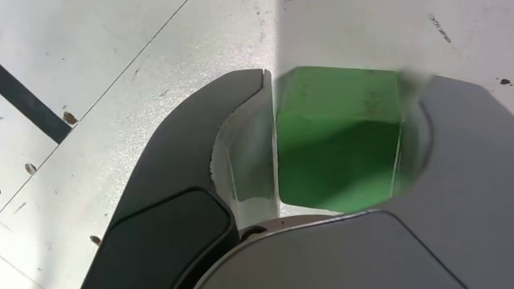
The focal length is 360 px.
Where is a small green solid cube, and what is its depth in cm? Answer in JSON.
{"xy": [339, 118], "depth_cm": 10.6}
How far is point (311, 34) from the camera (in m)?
0.141
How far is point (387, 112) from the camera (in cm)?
10.8
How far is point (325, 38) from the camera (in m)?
0.141
